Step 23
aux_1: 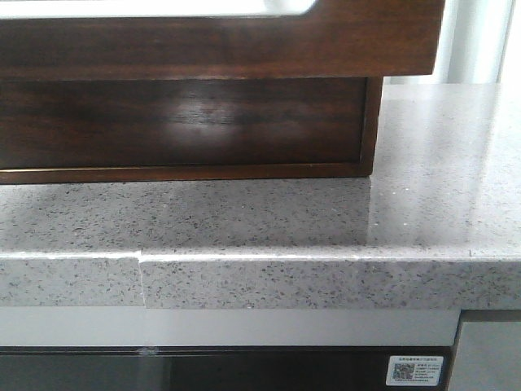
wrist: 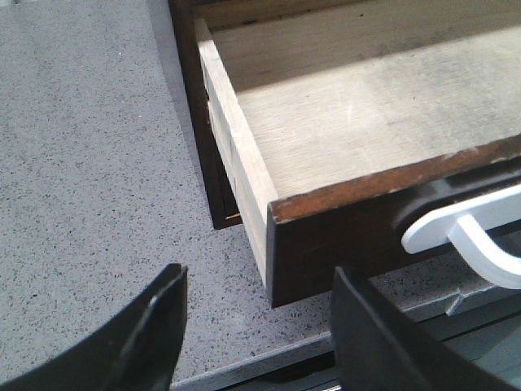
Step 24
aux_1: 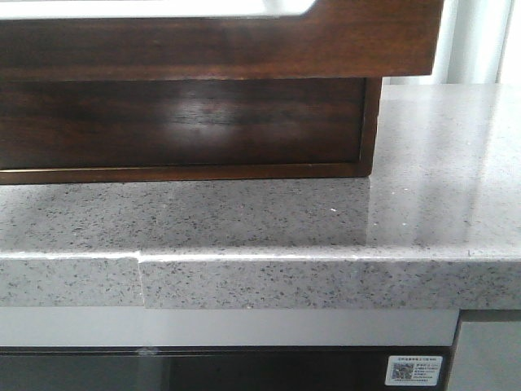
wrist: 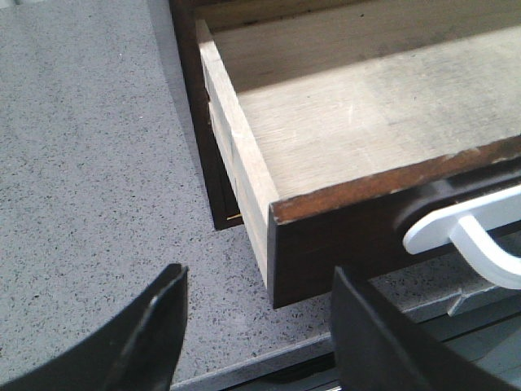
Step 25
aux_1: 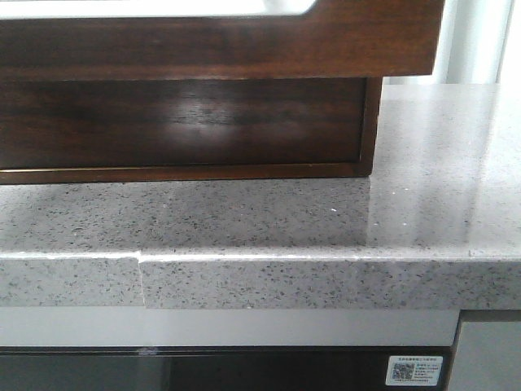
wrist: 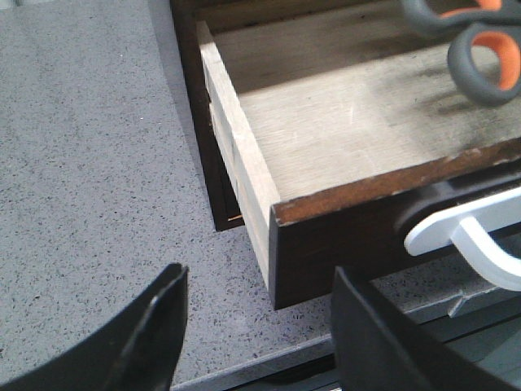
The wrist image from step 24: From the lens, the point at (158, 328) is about 85 millimeters away.
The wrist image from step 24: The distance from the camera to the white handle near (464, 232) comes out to 161 millimeters.
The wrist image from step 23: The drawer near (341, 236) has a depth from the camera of 155 millimeters.
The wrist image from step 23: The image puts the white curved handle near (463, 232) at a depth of 161 millimeters.
